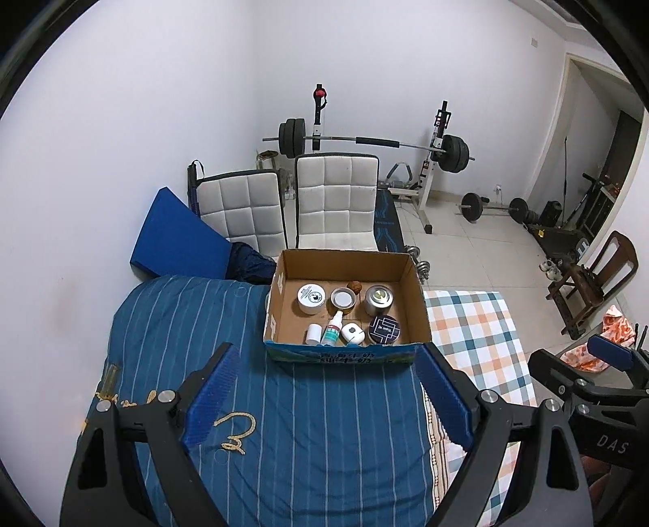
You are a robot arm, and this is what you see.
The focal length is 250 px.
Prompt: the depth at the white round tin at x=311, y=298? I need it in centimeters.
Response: 59.1 centimeters

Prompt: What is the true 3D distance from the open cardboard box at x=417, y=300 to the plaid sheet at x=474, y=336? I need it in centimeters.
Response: 23.6 centimeters

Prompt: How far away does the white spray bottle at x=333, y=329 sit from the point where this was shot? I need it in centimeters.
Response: 55.0 centimeters

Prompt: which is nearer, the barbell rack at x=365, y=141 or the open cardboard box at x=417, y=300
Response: The open cardboard box

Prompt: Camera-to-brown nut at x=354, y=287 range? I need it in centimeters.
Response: 65.2 centimeters

